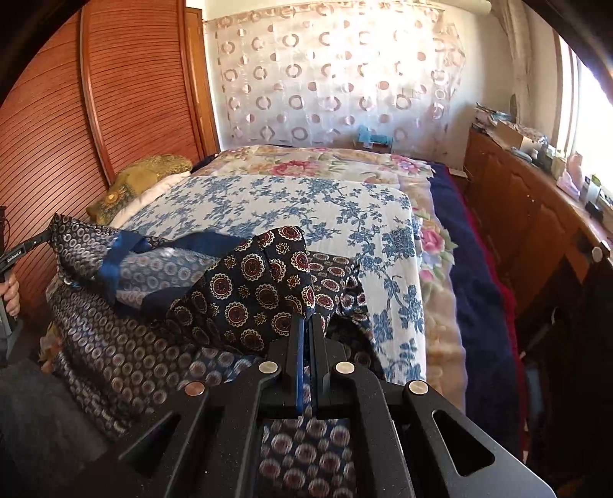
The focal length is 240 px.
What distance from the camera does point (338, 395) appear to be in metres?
0.067

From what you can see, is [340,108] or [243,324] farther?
[340,108]

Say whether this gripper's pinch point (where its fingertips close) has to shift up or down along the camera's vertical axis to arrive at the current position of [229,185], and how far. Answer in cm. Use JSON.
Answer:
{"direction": "up", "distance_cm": 16.7}

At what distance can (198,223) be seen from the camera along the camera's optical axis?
11.80 inches

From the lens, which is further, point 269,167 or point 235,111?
point 235,111

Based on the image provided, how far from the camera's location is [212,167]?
4.009 ft

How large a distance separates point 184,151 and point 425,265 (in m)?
1.379

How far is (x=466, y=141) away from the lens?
1.522m

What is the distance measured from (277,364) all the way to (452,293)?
1.845ft

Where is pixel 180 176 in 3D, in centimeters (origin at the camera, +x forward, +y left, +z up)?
(46.4, 28.2, 19.3)

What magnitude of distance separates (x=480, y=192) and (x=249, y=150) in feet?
5.426

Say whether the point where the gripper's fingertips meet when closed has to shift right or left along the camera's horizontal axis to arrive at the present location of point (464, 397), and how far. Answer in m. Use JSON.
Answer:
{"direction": "right", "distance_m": 0.298}

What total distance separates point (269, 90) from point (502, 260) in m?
2.214

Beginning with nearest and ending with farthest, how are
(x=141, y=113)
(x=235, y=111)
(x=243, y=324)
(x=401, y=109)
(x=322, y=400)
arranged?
(x=322, y=400) < (x=243, y=324) < (x=141, y=113) < (x=401, y=109) < (x=235, y=111)

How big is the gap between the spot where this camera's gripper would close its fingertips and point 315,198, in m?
0.229

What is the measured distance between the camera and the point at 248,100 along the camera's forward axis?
1818 mm

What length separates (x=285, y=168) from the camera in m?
1.167

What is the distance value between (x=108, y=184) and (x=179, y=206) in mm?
831

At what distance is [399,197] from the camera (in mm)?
325

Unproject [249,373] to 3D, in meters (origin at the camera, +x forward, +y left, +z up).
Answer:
(0.072, 0.019, -0.037)

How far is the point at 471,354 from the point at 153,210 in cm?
67.1

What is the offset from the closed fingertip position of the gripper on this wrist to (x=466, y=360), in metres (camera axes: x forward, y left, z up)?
(0.249, -0.323, -0.162)

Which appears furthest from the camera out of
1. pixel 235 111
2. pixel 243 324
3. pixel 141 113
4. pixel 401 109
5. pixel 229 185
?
pixel 235 111

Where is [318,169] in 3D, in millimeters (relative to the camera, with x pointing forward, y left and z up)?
(1120, -61, 453)

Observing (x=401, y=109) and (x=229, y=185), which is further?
(x=401, y=109)

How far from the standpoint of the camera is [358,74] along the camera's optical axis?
1.478 metres

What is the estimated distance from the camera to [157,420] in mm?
48
